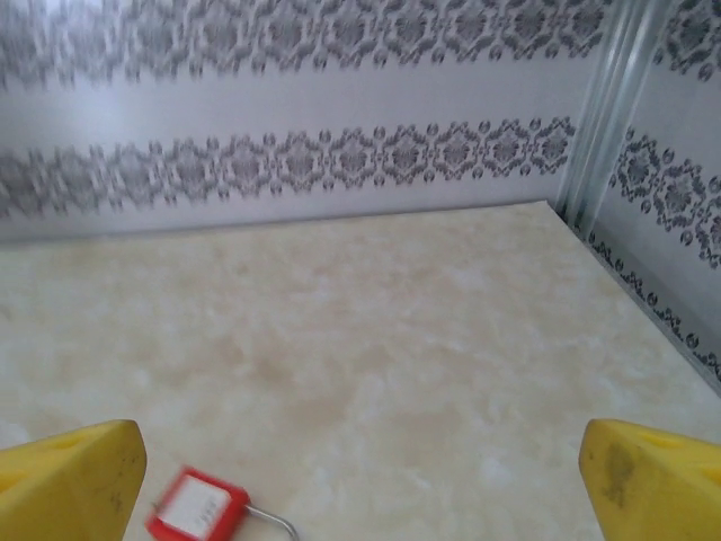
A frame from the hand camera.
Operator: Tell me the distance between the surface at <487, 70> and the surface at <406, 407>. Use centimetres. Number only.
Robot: 35.3
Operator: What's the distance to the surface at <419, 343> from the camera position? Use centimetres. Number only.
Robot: 37.8
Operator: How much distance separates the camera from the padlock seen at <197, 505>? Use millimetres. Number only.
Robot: 256
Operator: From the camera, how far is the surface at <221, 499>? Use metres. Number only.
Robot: 0.259
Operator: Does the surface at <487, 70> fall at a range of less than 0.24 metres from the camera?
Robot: no
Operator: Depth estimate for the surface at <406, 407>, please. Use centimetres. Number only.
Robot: 33.0
